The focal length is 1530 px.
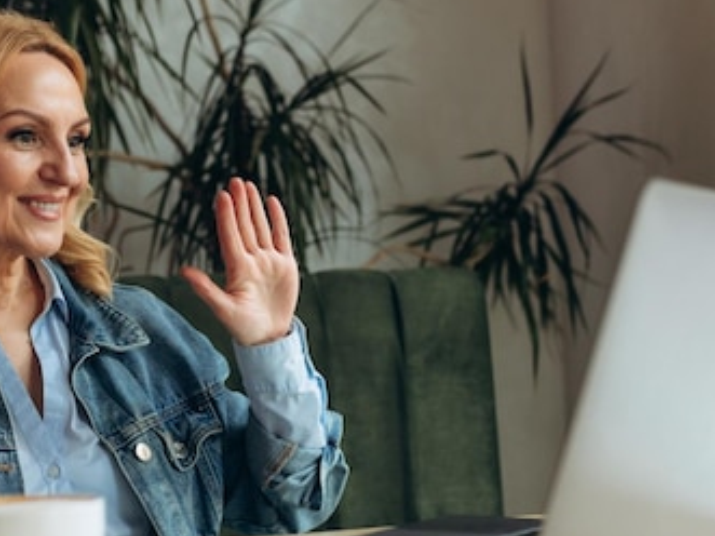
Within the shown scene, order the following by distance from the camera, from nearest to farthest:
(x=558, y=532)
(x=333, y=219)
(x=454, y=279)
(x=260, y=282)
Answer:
(x=558, y=532), (x=260, y=282), (x=454, y=279), (x=333, y=219)

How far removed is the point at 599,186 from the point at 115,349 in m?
1.78

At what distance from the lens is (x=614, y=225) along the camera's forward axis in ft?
10.6

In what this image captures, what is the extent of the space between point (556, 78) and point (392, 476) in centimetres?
139

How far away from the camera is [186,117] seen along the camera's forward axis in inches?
124

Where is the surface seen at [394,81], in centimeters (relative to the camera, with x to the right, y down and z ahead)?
(8, -41, 335)

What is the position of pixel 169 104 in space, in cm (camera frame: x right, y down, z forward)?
(-39, -34, 317)

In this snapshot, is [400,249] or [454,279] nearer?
[454,279]

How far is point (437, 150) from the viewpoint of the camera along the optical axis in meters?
3.38

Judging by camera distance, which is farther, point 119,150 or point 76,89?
point 119,150

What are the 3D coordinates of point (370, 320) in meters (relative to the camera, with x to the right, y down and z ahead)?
(0.02, 0.08, 2.39)

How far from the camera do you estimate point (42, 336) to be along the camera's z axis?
172 cm

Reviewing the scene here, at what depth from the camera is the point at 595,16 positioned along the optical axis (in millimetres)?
3289

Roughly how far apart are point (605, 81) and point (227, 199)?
1.86 metres

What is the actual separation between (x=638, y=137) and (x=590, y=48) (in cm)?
30

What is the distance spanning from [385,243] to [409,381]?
97 centimetres

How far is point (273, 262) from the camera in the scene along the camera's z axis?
159cm

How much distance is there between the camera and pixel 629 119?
314cm

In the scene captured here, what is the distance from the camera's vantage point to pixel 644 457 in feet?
2.86

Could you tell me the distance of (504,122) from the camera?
3.45 metres

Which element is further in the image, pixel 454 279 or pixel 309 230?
pixel 309 230

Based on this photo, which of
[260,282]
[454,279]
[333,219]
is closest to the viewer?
[260,282]

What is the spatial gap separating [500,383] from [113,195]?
3.17 ft
